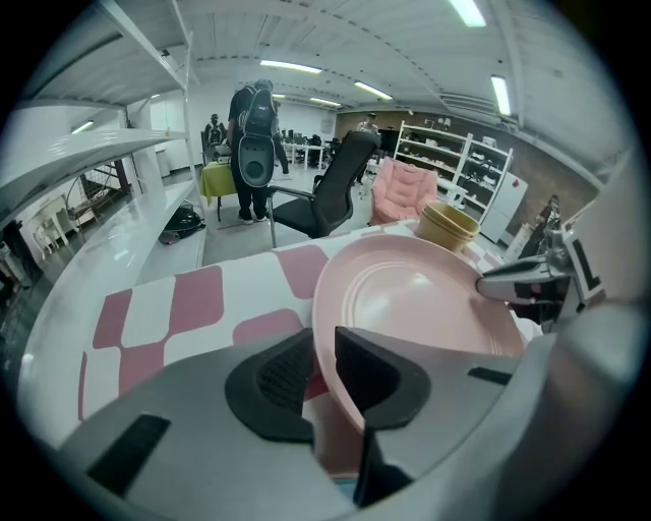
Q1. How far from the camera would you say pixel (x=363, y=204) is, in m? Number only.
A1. 2.80

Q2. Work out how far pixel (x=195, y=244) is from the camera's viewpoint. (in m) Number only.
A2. 1.02

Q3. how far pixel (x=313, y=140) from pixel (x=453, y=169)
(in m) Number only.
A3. 4.13

